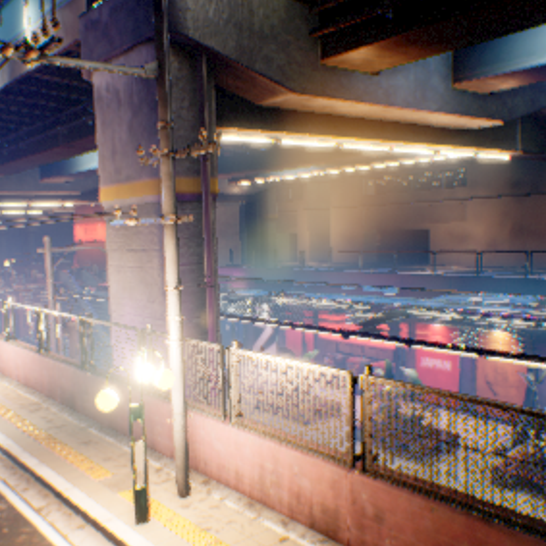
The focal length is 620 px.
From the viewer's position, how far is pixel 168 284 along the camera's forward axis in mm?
8823

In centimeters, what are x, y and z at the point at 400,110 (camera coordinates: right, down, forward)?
(339, -439, 1752)

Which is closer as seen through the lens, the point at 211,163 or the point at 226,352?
the point at 226,352

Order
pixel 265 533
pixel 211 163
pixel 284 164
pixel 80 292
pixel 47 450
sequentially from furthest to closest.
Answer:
pixel 284 164 > pixel 80 292 > pixel 211 163 > pixel 47 450 > pixel 265 533

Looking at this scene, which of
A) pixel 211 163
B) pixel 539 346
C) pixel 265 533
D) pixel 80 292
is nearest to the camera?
pixel 265 533

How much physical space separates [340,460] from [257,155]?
36224mm

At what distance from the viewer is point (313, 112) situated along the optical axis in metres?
17.0

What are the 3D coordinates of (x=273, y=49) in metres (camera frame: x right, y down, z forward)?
(-0.07, -4.97, 14.12)

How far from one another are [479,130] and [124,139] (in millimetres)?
13621

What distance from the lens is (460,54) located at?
18.5 metres

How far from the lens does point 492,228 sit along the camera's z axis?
175ft

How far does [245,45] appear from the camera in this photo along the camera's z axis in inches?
536

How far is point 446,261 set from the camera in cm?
5681

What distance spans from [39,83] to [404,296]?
16648mm

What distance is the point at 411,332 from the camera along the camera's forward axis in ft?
114

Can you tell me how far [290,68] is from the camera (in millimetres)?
14495

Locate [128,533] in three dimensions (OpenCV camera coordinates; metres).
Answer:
(-1.95, 3.48, 7.92)

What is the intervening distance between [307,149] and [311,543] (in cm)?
3290

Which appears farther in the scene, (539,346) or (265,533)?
(539,346)

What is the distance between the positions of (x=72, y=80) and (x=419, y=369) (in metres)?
23.2

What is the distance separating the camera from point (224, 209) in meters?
56.6

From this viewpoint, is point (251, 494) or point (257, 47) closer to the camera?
point (251, 494)

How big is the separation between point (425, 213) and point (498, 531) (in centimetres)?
5423
